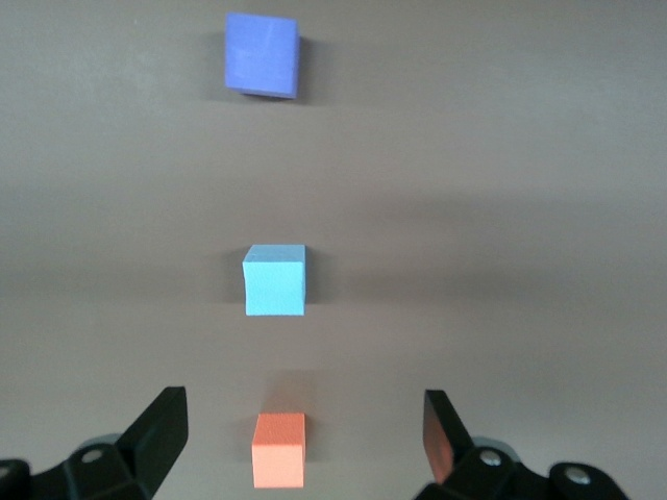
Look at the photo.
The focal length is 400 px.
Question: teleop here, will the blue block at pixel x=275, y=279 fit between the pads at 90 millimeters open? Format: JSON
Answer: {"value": true}

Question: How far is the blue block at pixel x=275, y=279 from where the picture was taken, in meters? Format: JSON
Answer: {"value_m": 0.385}

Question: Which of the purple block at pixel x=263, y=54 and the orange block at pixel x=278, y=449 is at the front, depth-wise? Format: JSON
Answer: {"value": "purple block"}

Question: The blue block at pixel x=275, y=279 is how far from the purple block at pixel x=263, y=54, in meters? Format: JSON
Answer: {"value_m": 0.203}

